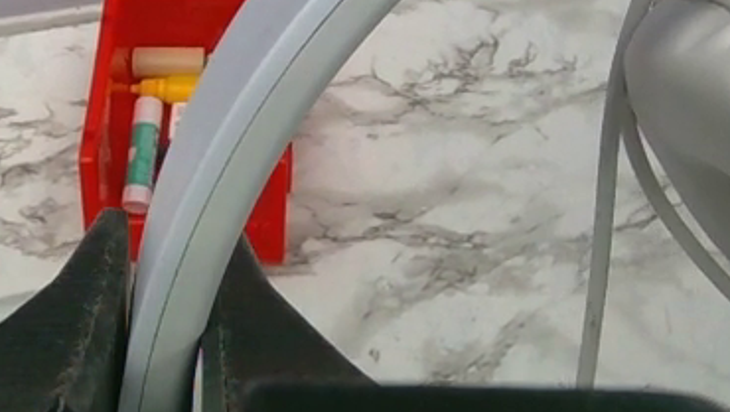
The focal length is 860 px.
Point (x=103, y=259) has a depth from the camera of 0.11m.
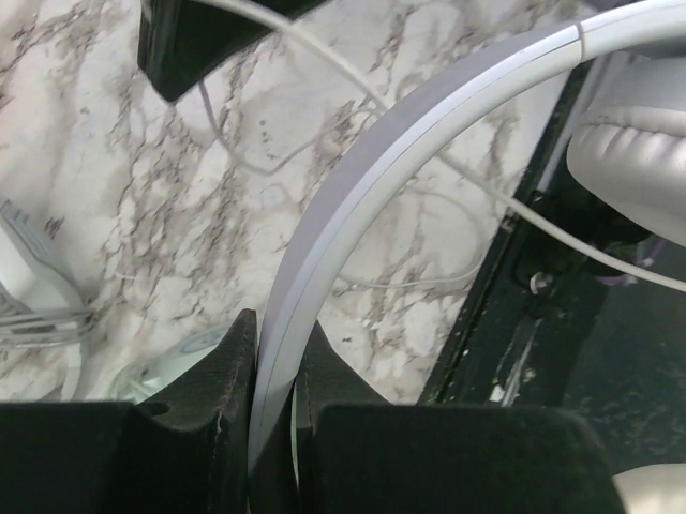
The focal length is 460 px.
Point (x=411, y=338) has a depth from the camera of 0.48m.
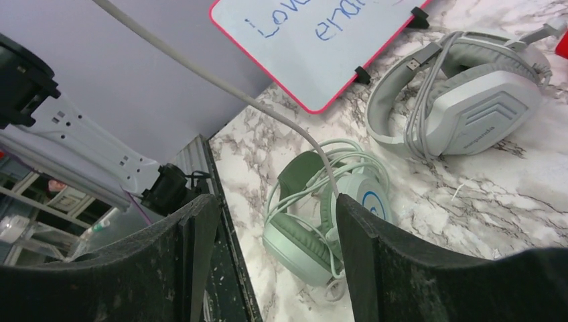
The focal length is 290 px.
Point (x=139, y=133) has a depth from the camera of 0.78m.
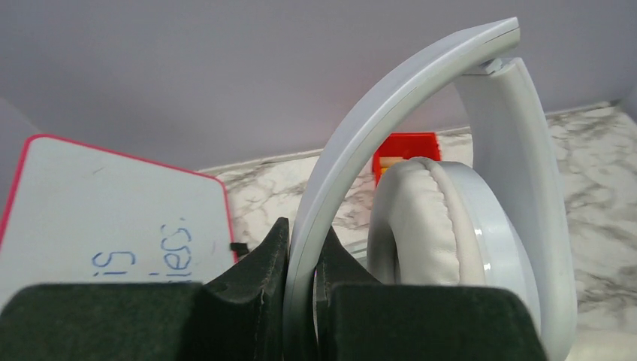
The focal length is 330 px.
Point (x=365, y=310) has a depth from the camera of 0.03m.
